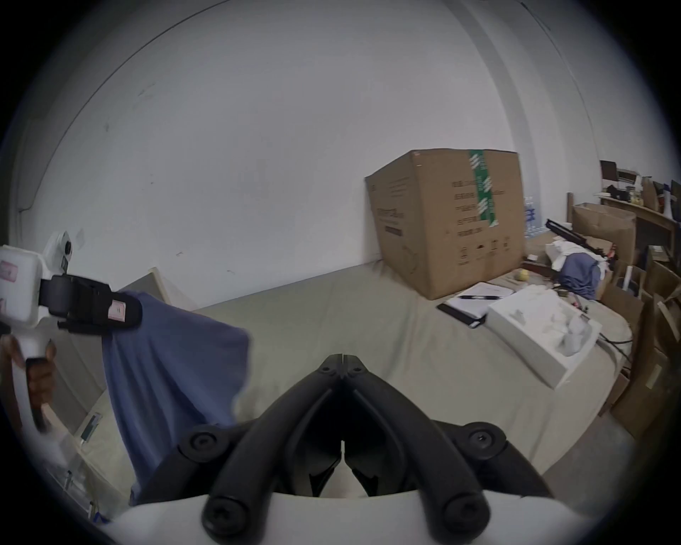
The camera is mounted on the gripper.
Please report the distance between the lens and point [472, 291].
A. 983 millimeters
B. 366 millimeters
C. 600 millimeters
C
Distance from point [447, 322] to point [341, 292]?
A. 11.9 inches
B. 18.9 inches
B
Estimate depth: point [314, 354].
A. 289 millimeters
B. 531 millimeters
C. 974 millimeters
B
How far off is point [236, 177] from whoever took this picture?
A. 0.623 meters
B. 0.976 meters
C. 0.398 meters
B
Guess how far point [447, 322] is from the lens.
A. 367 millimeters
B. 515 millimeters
B
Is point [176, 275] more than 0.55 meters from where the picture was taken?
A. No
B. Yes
B
